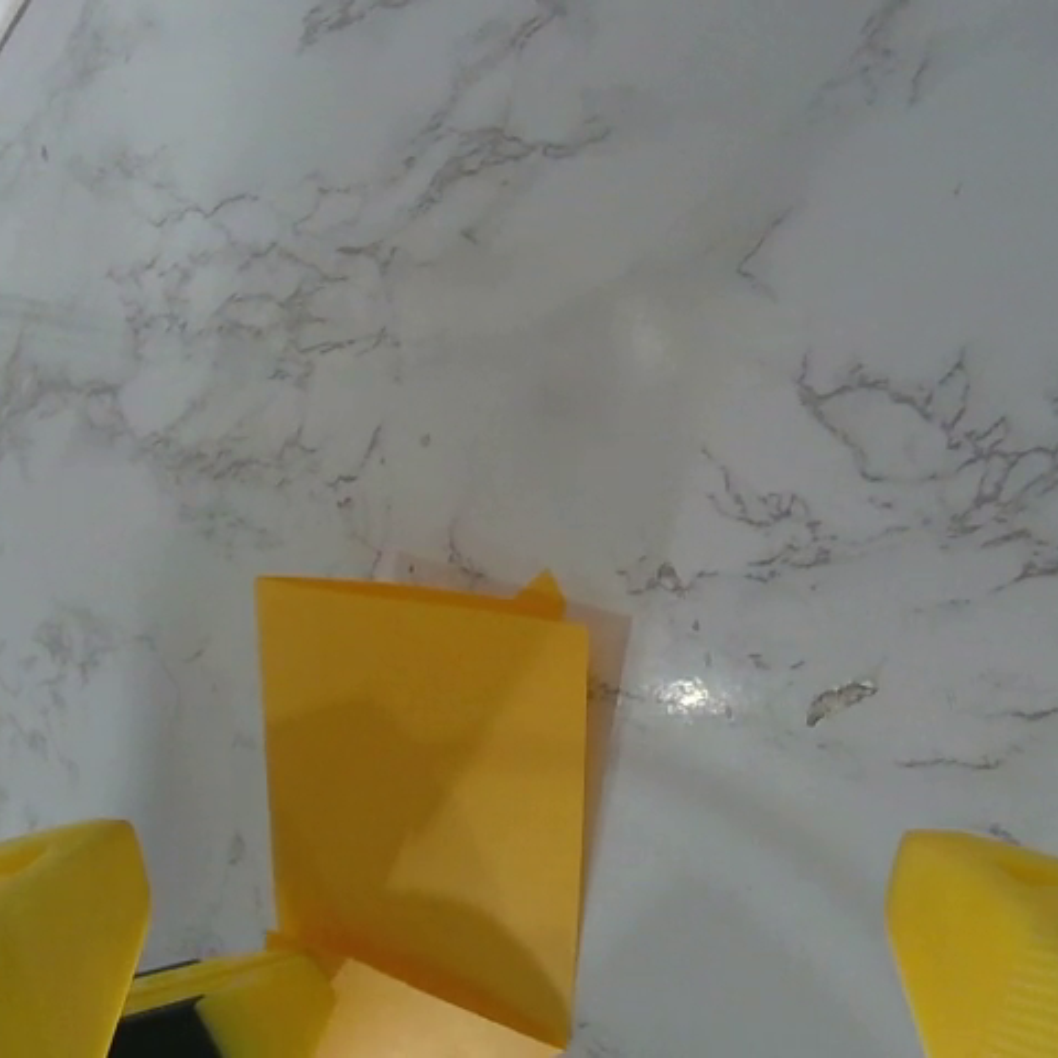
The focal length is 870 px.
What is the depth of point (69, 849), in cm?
8.2
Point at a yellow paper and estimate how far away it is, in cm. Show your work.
Location: (422, 710)
Edges: (422, 590), (425, 991)
Size in pixels = sqrt((425 - 422)**2 + (991 - 590)**2) = 401 px
True size ~ 10.5 cm
Distance = focal length * true size / size in pixels = 870 * 10.5 / 401 = 22.8 cm
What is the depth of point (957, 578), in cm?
14.6
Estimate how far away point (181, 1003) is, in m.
0.196
